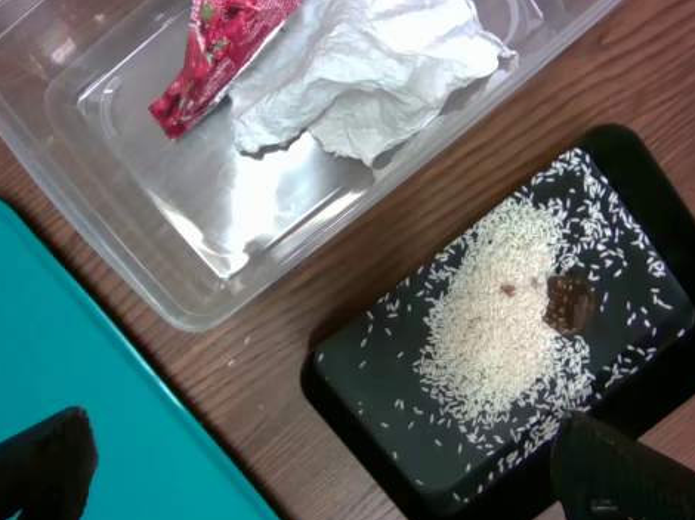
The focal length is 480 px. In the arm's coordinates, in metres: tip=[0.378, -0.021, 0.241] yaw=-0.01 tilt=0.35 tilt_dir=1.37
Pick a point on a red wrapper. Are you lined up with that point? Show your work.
Red wrapper: pixel (234, 21)
Going straight down, the gripper lands at: (298, 280)
Offset right in the picture: about -0.040 m
Offset up in the picture: about 0.161 m
Picture right, in the arm's axes = (cos(yaw), sin(yaw)) = (cos(-0.01), sin(-0.01)) = (1.000, -0.010)
Picture up, in the arm's axes = (-sin(yaw), cos(yaw)) = (0.010, 1.000)
Move = offset right * picture right + offset up * picture up = -0.040 * (1.000, -0.010) + 0.161 * (0.010, 1.000) = (-0.038, 0.161) m
New position = tip + move = (0.378, -0.021) + (-0.038, 0.161) = (0.340, 0.140) m
Distance to move = sqrt((-0.038)^2 + 0.161^2) = 0.165 m
Lined up (within 0.02 m)? 0.165 >= 0.02, so no
